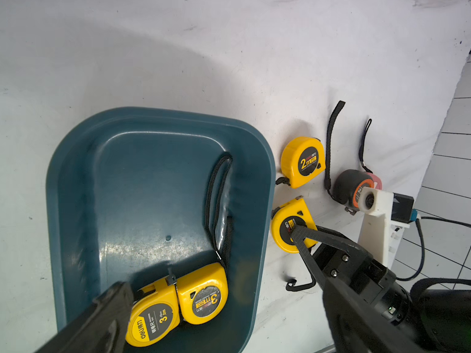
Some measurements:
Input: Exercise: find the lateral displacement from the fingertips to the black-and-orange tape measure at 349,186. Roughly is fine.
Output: 20 cm to the right
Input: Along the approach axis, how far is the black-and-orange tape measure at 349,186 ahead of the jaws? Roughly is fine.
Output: about 20 cm
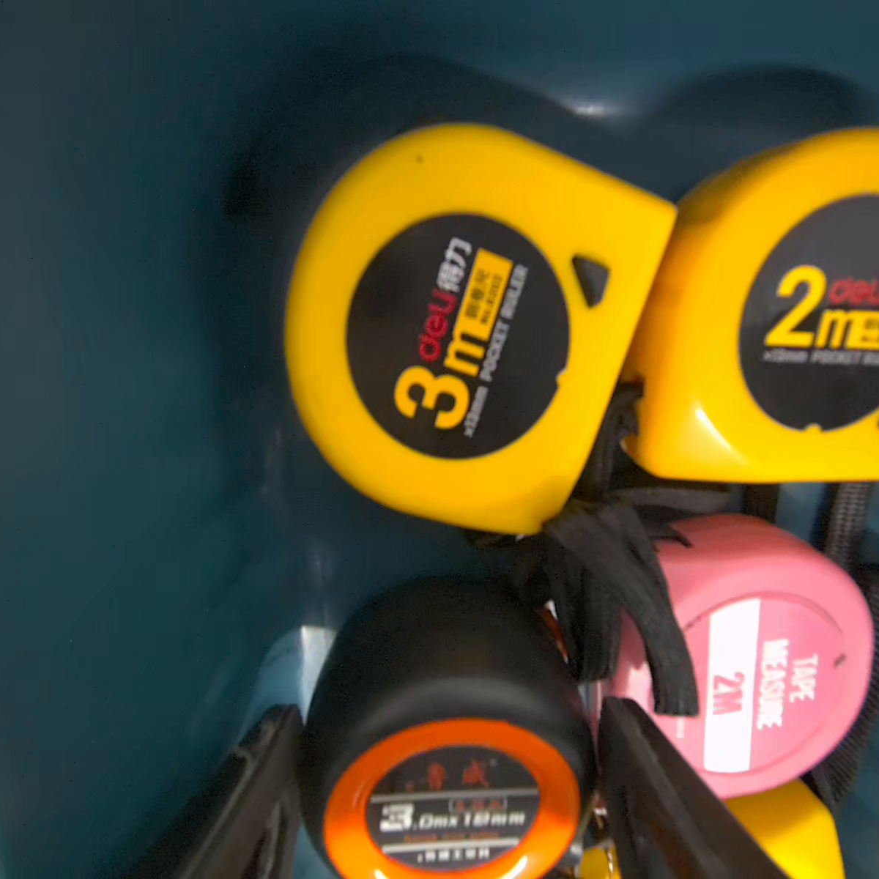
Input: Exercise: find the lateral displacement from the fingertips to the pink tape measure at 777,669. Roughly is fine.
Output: 7 cm to the right
